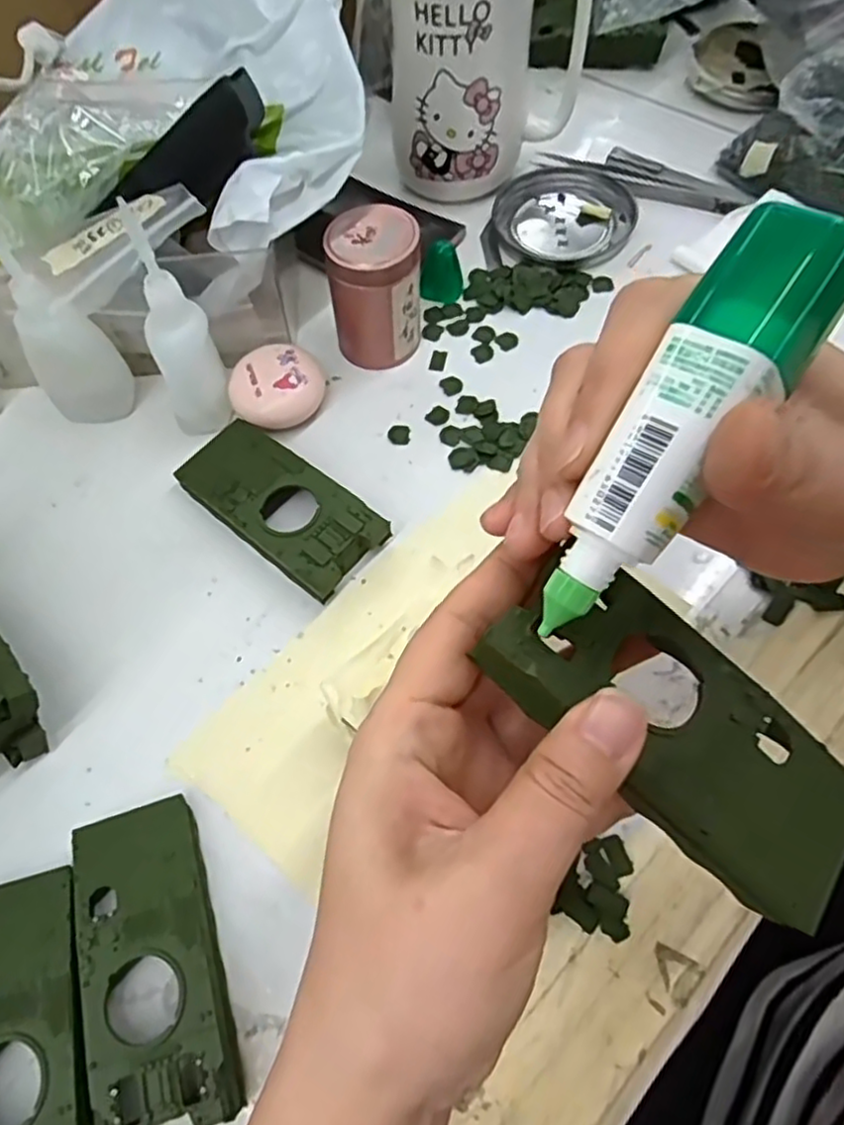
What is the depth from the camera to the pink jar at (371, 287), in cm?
33.9
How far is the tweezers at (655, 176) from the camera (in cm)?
39.6
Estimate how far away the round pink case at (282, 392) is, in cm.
34.4
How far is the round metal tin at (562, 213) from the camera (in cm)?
39.5
